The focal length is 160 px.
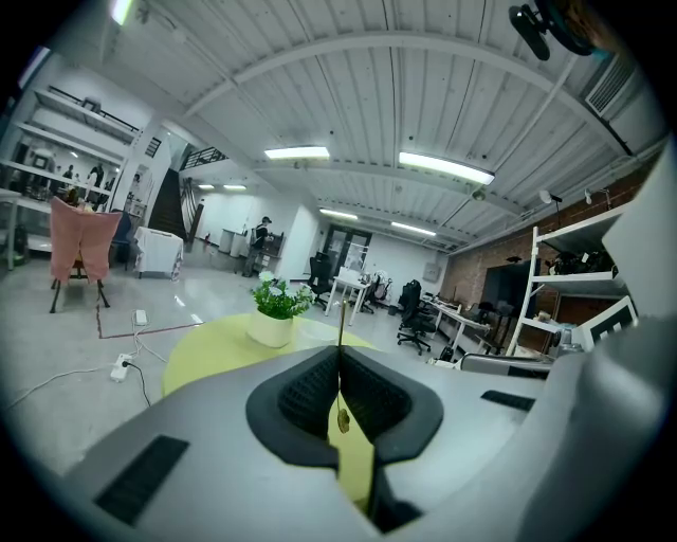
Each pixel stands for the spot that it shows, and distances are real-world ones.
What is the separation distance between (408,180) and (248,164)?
154.10 inches

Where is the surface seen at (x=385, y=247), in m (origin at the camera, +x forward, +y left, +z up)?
(5.229, -1.624, 0.711)

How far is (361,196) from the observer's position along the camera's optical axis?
14.309 ft

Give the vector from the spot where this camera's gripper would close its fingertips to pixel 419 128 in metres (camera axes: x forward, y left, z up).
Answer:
(1.542, -1.127, 1.985)

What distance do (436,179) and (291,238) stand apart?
4076 millimetres

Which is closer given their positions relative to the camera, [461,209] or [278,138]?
[278,138]

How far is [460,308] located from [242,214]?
6.901 m

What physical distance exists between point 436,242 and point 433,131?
394.2cm

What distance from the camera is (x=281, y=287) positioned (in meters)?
0.440

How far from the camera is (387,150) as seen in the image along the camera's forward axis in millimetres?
2330

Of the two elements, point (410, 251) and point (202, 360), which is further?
point (410, 251)

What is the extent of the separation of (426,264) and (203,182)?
27.852 feet

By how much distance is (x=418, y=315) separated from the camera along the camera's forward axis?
2.811m

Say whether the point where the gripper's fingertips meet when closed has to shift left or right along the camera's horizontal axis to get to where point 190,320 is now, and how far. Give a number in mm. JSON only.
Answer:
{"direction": "left", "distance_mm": 1748}

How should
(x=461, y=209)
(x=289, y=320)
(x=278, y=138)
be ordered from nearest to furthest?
(x=289, y=320), (x=278, y=138), (x=461, y=209)

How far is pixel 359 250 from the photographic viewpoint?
5332 mm

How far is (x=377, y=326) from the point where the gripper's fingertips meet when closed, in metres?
3.629

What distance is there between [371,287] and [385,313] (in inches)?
44.33

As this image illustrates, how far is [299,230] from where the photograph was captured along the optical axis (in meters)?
5.047

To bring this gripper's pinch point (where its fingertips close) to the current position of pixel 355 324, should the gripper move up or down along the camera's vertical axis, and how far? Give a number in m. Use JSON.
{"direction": "down", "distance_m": 1.102}

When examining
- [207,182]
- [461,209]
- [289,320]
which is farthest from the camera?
[207,182]

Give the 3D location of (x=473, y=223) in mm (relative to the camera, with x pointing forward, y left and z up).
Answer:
(3446, -3631, 1186)

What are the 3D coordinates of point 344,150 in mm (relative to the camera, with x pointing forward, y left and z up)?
(2647, -136, 2231)

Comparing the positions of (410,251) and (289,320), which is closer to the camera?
(289,320)

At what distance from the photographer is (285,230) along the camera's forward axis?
4.704 metres

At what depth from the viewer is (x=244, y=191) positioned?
4.786 metres

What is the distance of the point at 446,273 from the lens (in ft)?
15.674
